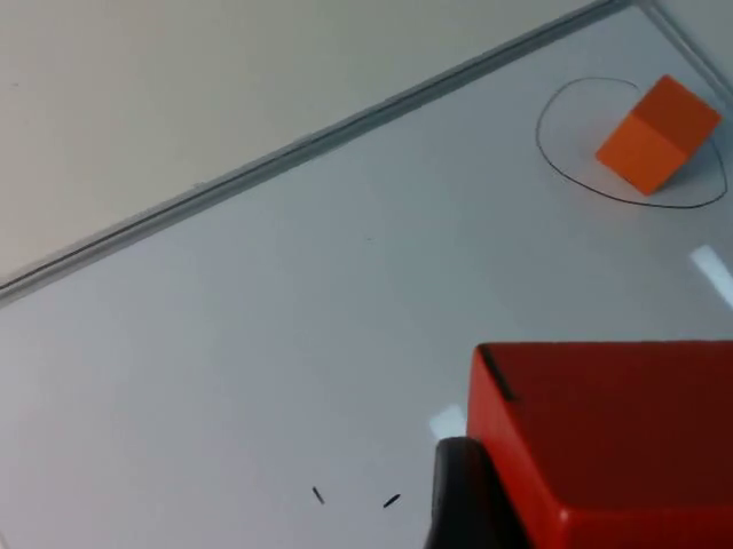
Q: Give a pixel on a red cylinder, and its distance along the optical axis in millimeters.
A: I can't tell, because I don't see any red cylinder.
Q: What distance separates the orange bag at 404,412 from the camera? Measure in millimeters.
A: I can't see the orange bag here.
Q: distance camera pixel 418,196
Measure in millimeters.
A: 481 mm
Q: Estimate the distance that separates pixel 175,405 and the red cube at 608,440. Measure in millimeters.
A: 342 mm
